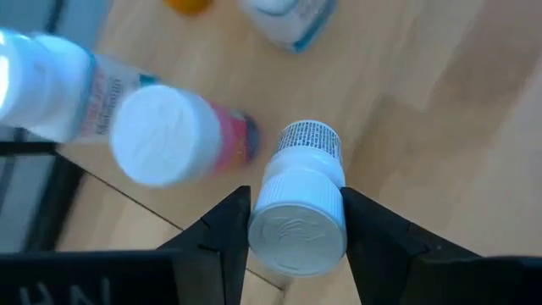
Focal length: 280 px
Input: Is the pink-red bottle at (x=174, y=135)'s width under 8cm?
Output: Yes.
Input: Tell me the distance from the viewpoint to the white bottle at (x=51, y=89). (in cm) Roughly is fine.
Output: 12cm.
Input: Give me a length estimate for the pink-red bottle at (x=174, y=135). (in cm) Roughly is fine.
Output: 6cm.
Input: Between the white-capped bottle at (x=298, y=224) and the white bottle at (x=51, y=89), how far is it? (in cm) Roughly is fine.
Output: 13cm.
